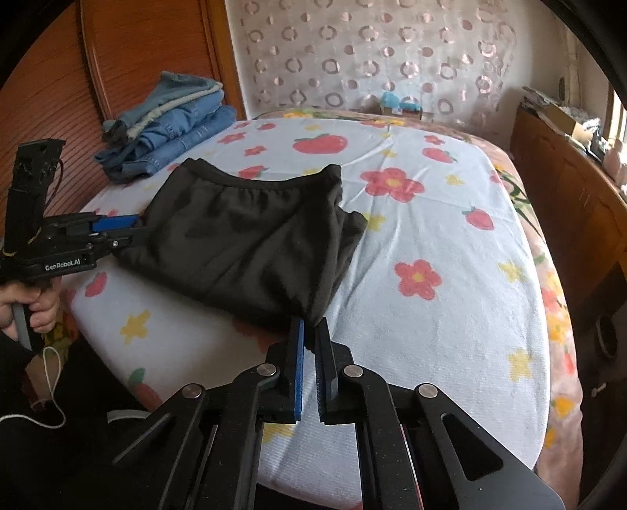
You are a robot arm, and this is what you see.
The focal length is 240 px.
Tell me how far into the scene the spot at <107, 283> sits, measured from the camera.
About 177 millimeters.
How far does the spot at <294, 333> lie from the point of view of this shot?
About 104 millimeters.
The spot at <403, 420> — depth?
About 62 millimeters.
